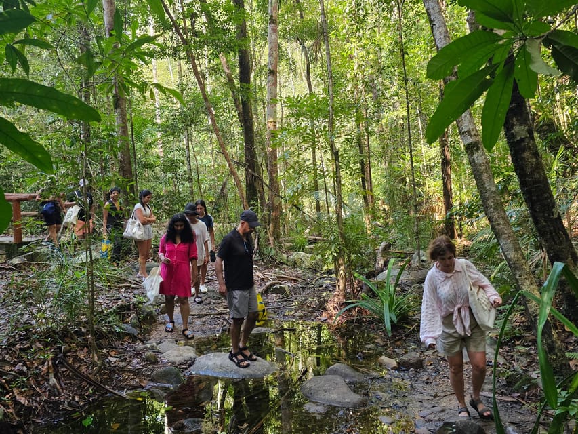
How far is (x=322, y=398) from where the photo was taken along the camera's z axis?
4.29m

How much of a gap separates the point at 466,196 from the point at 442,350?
8042mm

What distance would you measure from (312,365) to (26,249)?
151 inches

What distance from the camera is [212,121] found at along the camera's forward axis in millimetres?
8773

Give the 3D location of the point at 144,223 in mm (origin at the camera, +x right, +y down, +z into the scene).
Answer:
(-2595, 116, 7414)

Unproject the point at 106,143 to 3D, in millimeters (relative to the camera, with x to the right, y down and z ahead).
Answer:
(-2033, -817, 4582)

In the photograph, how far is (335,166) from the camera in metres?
7.41

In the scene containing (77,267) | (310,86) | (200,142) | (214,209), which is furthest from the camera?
(200,142)

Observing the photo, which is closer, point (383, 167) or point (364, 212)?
point (364, 212)

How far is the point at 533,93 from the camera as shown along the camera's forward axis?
122cm

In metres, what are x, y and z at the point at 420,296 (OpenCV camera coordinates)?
(2.29, 1.38, 7.20)

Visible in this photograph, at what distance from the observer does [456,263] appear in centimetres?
368

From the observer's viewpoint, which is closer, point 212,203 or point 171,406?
point 171,406

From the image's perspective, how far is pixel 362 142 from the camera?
39.8 feet

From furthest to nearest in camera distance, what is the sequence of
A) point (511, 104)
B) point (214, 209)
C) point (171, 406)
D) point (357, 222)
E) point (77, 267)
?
point (214, 209) → point (357, 222) → point (77, 267) → point (171, 406) → point (511, 104)

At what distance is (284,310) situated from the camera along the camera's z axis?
771 cm

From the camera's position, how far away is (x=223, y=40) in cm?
988

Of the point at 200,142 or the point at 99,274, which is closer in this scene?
the point at 99,274

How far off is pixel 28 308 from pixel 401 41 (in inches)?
321

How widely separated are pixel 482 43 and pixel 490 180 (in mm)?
2841

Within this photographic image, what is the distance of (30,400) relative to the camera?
3.83 metres

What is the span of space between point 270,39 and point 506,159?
6669 mm

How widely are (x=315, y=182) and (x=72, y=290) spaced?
4.72 meters
